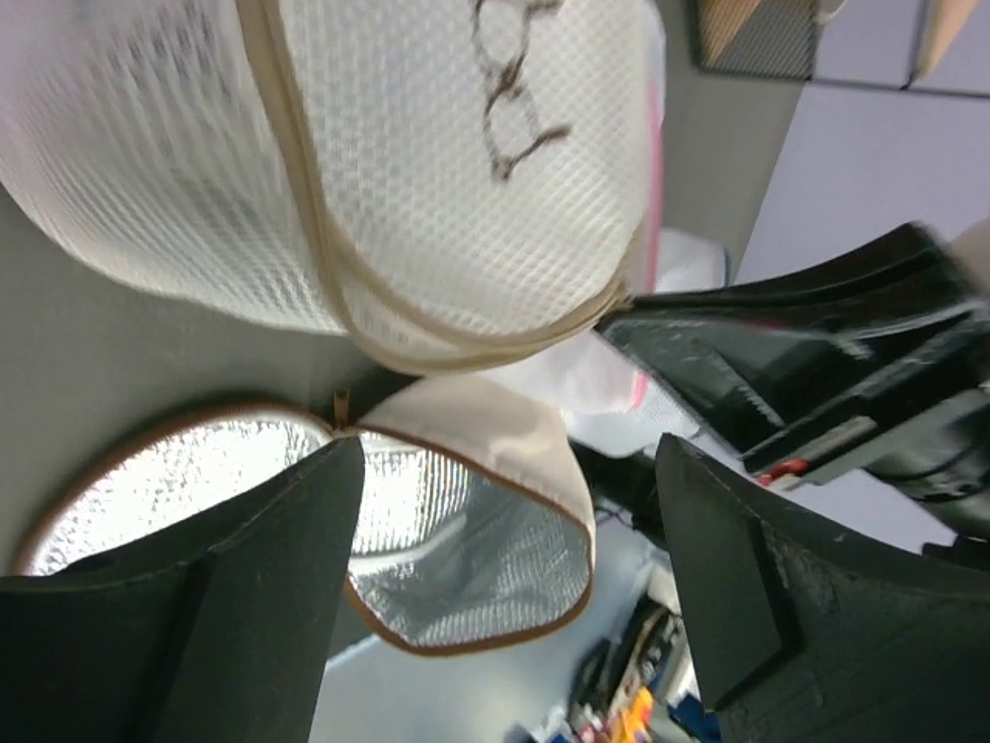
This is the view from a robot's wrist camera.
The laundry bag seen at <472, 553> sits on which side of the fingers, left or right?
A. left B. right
A. left
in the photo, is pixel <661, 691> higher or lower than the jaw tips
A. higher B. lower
B. lower
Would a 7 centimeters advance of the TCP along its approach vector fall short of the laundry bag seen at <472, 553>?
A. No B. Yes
B. Yes
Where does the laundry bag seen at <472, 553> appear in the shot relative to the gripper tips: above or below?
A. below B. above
A. below
